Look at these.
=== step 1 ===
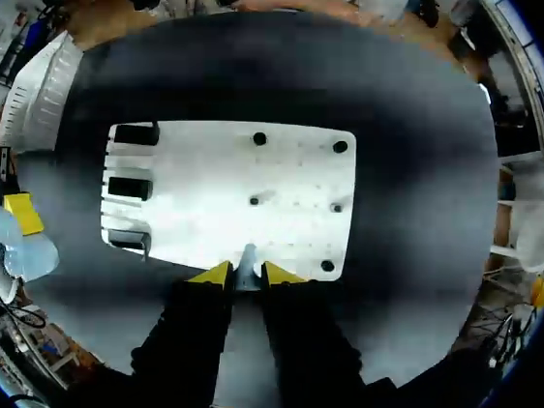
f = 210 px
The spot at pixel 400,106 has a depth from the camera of 0.200 metres.
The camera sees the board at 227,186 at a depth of 0.198 metres.
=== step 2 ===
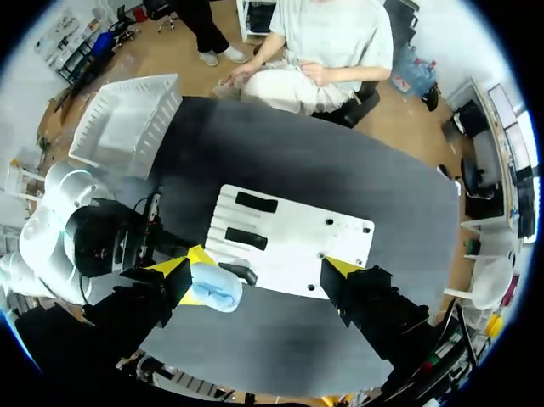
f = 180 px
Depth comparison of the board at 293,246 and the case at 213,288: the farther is the board.
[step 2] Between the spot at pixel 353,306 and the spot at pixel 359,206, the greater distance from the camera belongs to the spot at pixel 359,206.
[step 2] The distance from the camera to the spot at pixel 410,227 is 0.296 metres.
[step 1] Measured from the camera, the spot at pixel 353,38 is 0.193 metres away.
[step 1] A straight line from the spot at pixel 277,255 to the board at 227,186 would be 0.085 metres long.
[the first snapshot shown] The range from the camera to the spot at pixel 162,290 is 0.211 metres.
